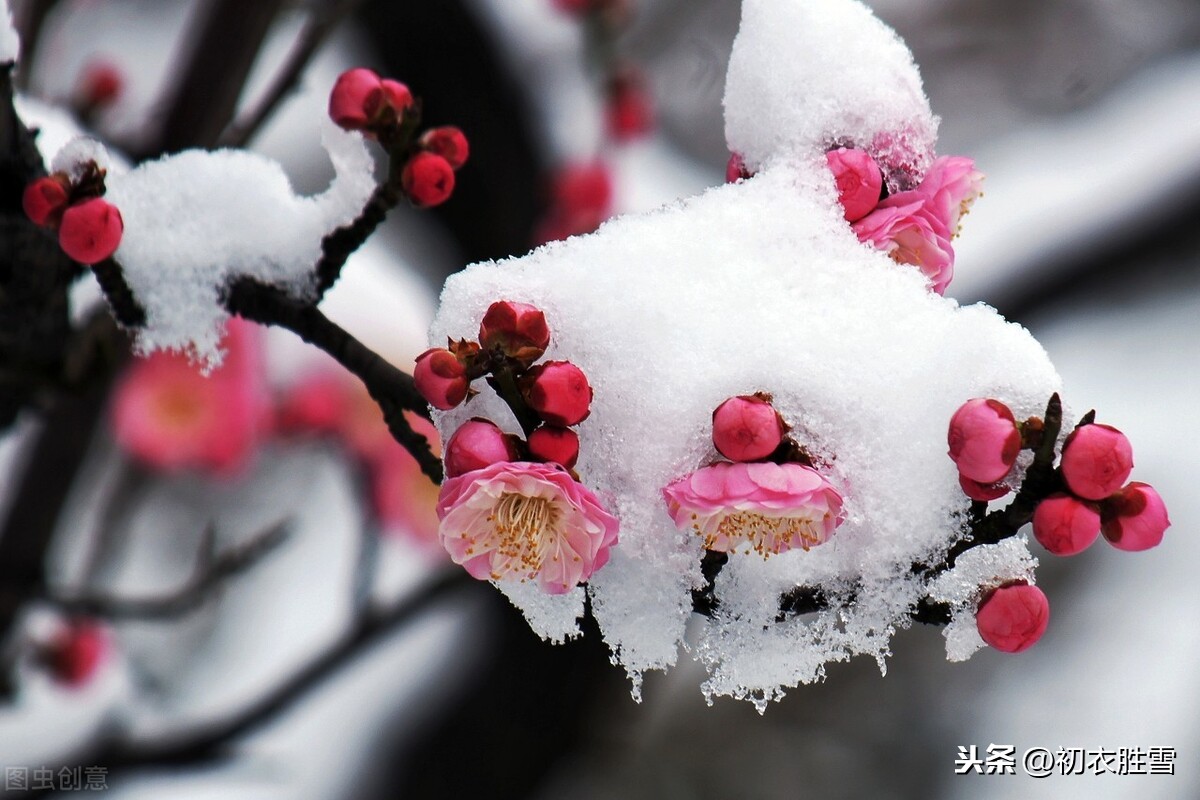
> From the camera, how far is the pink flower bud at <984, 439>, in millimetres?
168 millimetres from the camera.
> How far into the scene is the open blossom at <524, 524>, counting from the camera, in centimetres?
Maybe 18.1 centimetres.
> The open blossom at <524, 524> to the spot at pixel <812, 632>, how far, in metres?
Roughly 0.042 metres in a straight line.
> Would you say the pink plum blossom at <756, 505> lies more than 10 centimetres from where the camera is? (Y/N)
Y.
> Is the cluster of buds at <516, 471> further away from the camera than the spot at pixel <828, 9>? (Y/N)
N.
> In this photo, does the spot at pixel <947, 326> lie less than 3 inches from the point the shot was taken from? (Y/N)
N.
